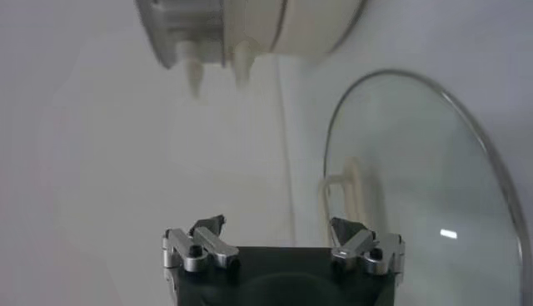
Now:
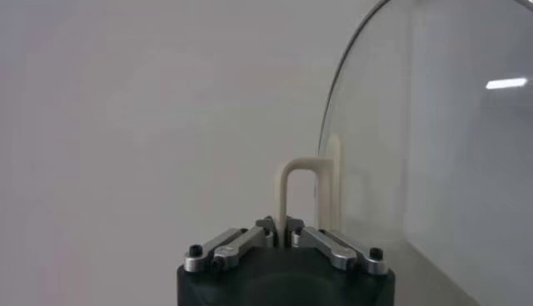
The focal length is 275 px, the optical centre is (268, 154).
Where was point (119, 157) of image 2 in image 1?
out of view
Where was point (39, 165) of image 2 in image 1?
out of view
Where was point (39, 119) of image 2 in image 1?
out of view
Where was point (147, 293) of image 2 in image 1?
out of view
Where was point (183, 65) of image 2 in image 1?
[62, 125]
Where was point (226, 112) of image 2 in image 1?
[110, 167]
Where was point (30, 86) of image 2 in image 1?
out of view
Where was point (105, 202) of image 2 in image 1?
out of view
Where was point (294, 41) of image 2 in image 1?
[171, 97]
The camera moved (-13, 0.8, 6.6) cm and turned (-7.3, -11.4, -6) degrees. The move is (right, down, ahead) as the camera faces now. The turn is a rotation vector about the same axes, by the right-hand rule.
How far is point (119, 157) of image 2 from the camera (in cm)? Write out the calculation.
In image 1: out of view, so can't triangulate
Depth by eye ~ 57.9 cm
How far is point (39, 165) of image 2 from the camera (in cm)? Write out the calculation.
In image 1: out of view, so can't triangulate
Depth by eye ~ 57.6 cm
